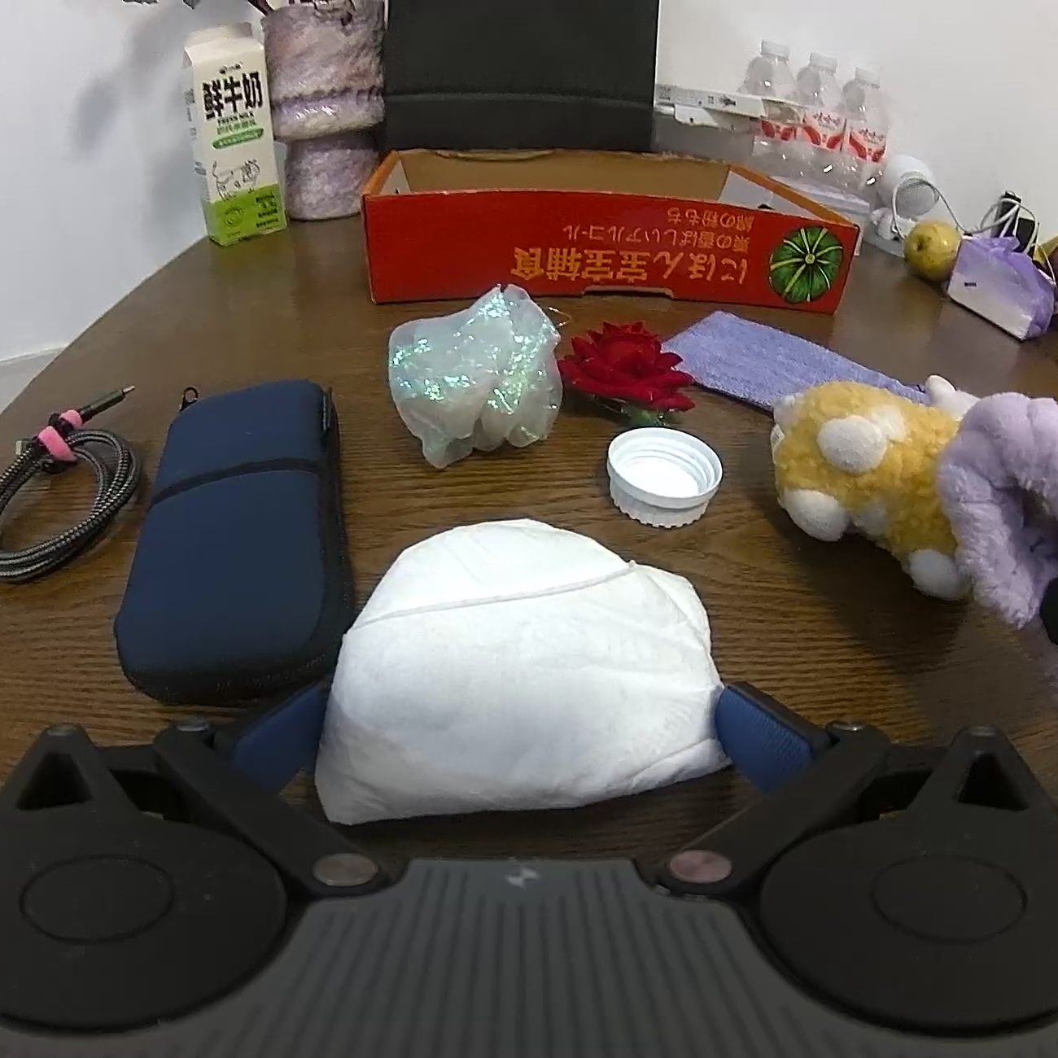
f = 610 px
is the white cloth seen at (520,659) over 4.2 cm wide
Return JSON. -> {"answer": true}
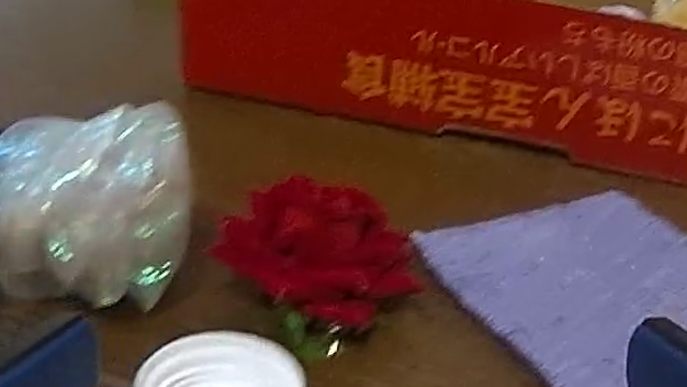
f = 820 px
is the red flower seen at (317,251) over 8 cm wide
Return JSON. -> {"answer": false}
